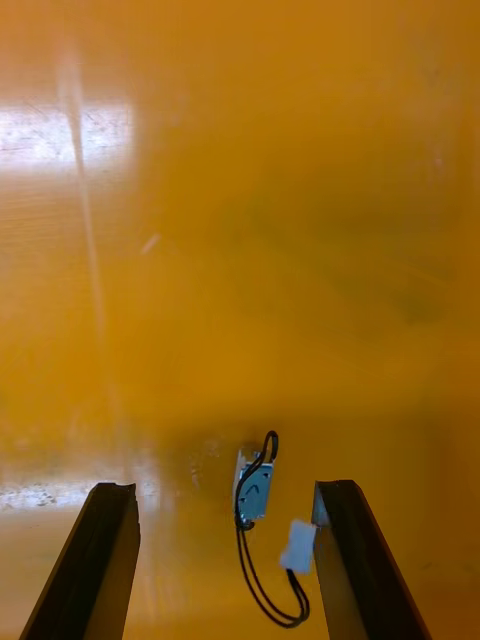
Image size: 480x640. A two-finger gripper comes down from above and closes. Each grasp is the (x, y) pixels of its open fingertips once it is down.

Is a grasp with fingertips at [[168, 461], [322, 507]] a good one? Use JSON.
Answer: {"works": true}

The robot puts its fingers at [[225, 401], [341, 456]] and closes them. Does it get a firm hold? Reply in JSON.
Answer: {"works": false, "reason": "slips"}

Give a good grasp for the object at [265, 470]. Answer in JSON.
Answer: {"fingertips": [[199, 479], [293, 497]]}

